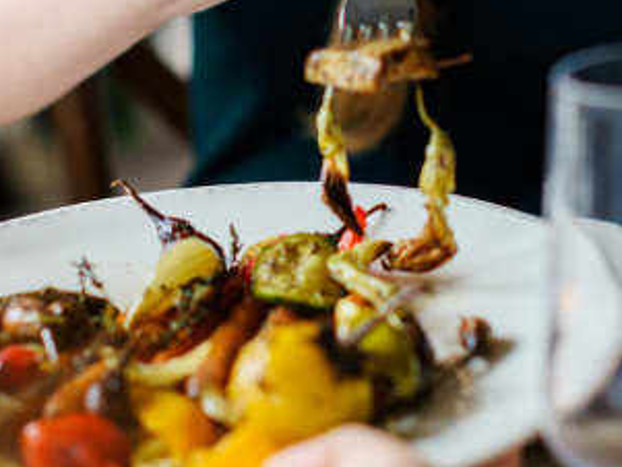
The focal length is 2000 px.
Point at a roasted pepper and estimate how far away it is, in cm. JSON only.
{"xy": [296, 385], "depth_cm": 74.3}
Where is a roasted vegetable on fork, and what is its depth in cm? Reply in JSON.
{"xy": [434, 203], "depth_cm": 87.1}
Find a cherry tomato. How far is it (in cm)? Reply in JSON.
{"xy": [75, 449], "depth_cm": 73.3}
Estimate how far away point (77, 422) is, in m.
0.741
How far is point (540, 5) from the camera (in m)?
1.313
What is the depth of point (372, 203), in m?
0.944
